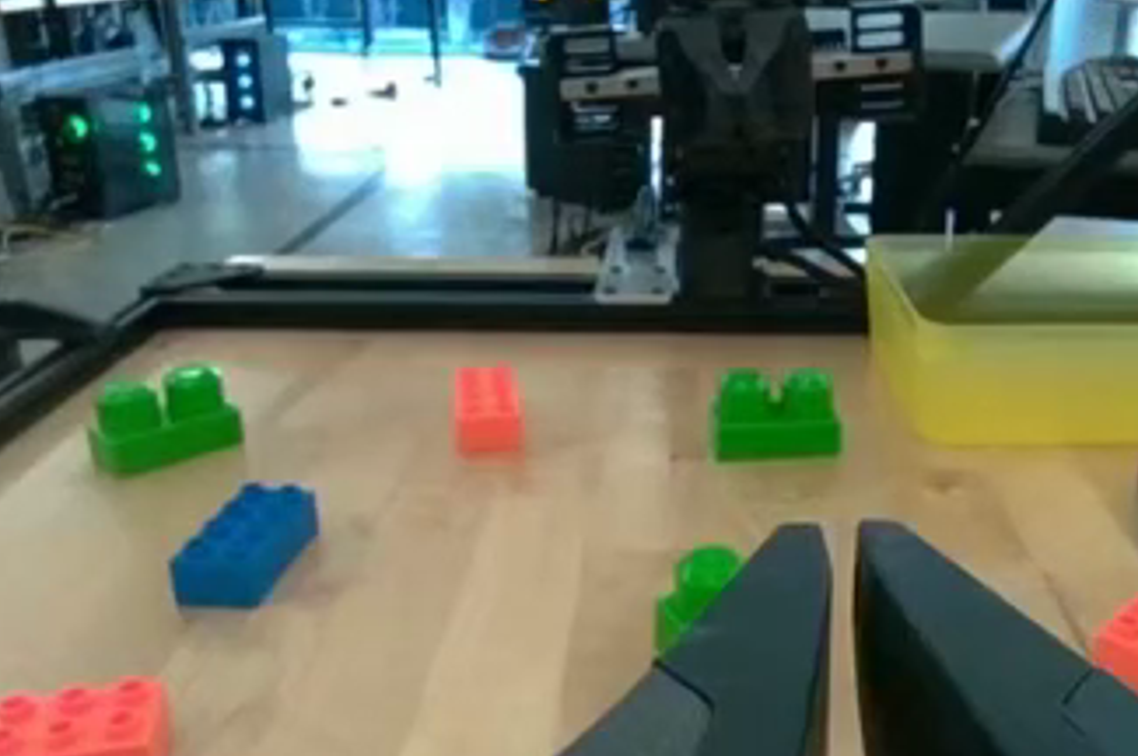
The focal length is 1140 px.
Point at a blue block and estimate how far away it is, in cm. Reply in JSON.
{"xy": [250, 540], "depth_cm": 44.0}
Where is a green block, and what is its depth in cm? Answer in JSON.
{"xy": [148, 435], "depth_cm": 53.4}
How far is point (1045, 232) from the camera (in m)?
0.727
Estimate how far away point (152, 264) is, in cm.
338.1
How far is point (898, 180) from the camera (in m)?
1.077
